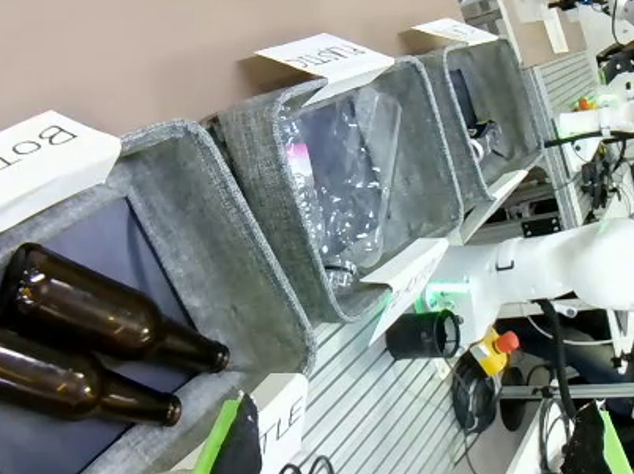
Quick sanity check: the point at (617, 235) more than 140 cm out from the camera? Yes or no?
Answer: no
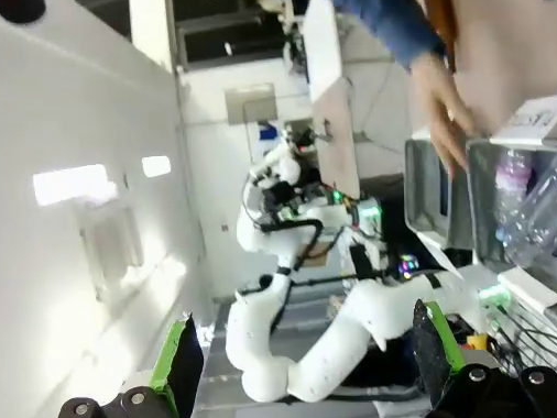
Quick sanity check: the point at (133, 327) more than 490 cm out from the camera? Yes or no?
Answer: no
